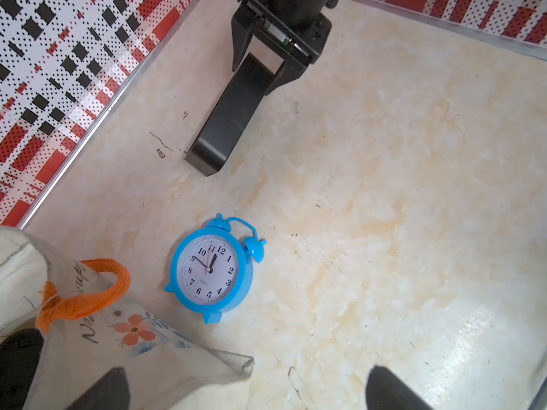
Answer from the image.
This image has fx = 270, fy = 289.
Input: Going to the bright blue twin-bell alarm clock at pixel [212, 267] and then back again, does the gripper move leftward first, in the camera's view?
Output: yes
Input: I want to add a text label beside the bright blue twin-bell alarm clock at pixel [212, 267] on its side away from the gripper. Should it go to the left or right of the bright blue twin-bell alarm clock at pixel [212, 267]?
Output: left
Input: With y growing downward, would a filter keeping objects whose y is greater than the y of the bright blue twin-bell alarm clock at pixel [212, 267] keep the black block at pixel [231, 114]?
Output: no
